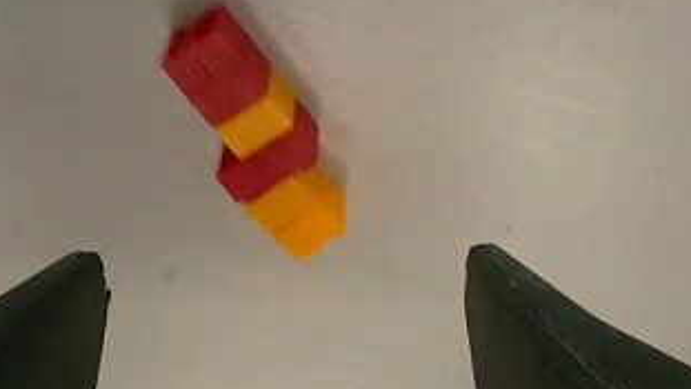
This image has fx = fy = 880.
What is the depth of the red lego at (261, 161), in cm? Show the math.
True size: about 2.6 cm
Edges: (225, 185), (315, 128)
Apparent size = sqrt((315 - 225)^2 + (185 - 128)^2) = 107 px
Depth = focal length * true size / apparent size = 880 * 2.6 / 107 = 21.4 cm
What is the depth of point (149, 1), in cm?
20.6
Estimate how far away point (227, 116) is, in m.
0.20
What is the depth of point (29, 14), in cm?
20.8
